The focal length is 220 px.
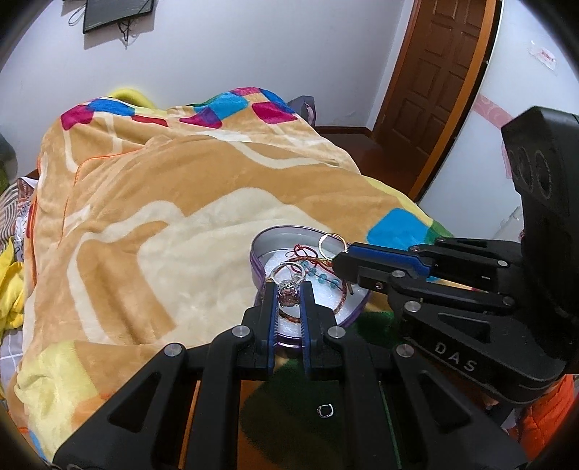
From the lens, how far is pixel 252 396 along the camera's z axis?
0.373 ft

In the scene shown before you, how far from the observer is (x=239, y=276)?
18.1cm

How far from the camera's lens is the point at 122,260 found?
15.4cm

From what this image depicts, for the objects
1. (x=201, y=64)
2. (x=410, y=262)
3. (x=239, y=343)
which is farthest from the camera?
(x=201, y=64)

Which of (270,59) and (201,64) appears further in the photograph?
(270,59)

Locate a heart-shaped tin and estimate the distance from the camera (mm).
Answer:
(275, 236), 182 mm

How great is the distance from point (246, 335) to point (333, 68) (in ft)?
6.031

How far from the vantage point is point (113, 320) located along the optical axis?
11.9 cm

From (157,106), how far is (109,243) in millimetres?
1266

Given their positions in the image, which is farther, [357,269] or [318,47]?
[318,47]

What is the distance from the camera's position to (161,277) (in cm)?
15.9

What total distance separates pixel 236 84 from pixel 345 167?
111.0 cm

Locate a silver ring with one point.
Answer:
(288,274)

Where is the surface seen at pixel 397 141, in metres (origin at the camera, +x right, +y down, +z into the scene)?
(0.975, -0.834, 1.721)

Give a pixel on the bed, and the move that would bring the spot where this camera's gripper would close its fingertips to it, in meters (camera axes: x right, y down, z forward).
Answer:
(152, 202), offset (-0.144, -0.067, 0.069)

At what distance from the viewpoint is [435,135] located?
135.5 cm

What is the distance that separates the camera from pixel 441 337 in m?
0.061

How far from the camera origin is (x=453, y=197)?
3.036ft

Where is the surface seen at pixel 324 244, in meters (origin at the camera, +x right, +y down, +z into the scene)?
(0.029, 0.009, 0.182)

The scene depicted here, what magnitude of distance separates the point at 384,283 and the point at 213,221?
6.58 inches
